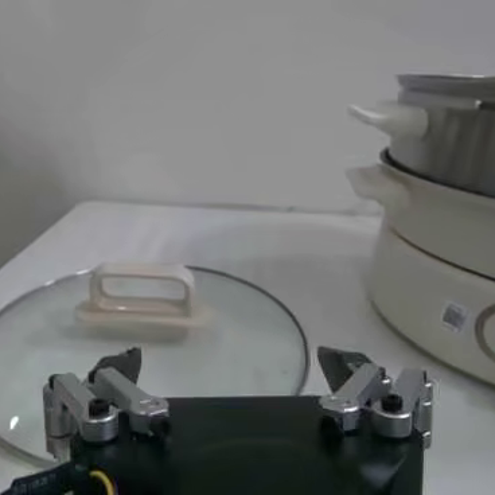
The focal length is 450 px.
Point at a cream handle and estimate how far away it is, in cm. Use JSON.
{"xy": [160, 307], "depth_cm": 38.3}
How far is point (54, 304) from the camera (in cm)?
44.4
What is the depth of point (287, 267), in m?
0.55
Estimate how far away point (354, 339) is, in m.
0.41
